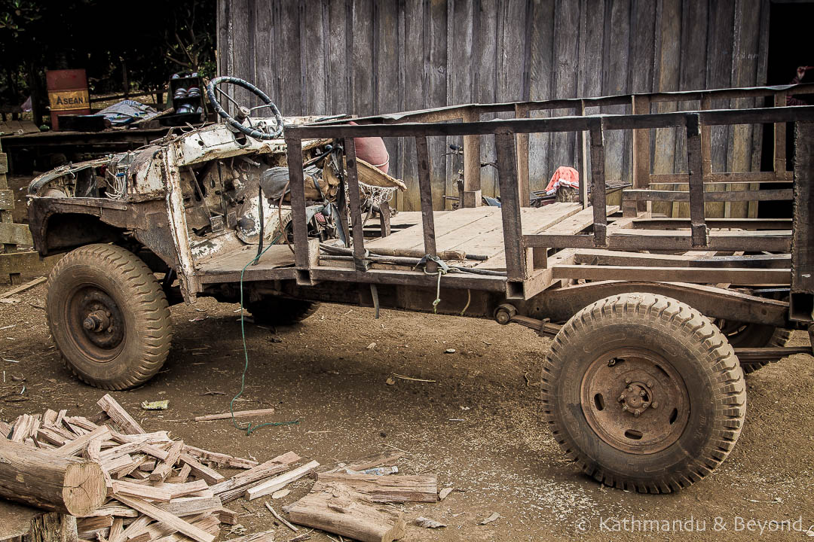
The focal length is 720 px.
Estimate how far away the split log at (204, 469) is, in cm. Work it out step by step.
Edge pixels: (179, 456), (221, 482)
Real size ≈ 27.3 cm
Apparent size = √((221 - 179)² + (482 - 456)²) = 49 px
Distance = focal length · real size / apparent size = 720 · 27.3 / 49 = 401.1 cm
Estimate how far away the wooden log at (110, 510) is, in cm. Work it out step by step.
Edge pixels: (85, 515), (138, 515)
Real size ≈ 24.7 cm
Apparent size = 138 - 85 = 53 px
Distance = focal length · real size / apparent size = 720 · 24.7 / 53 = 335.5 cm
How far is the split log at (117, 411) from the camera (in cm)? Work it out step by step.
Edge pixels: (102, 396), (139, 434)
Real size ≈ 33.4 cm
Apparent size = √((139 - 102)² + (434 - 396)²) = 53 px
Distance = focal length · real size / apparent size = 720 · 33.4 / 53 = 453.7 cm
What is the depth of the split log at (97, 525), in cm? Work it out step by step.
Edge pixels: (77, 526), (112, 520)
Real size ≈ 16.7 cm
Apparent size = √((112 - 77)² + (526 - 520)²) = 36 px
Distance = focal length · real size / apparent size = 720 · 16.7 / 36 = 334.0 cm
